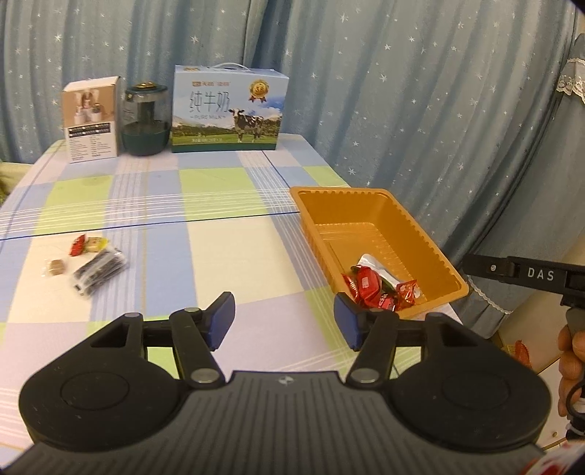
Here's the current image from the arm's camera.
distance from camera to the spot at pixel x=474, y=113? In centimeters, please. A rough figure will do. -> 82 cm
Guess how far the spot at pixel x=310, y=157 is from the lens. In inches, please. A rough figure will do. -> 28 in
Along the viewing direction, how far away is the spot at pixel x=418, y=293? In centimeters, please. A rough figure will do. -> 38 cm
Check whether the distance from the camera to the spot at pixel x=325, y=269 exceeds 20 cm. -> yes
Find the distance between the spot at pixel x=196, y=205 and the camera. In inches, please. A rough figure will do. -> 18 in
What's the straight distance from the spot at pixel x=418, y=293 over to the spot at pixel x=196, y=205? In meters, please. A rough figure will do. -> 0.40 m
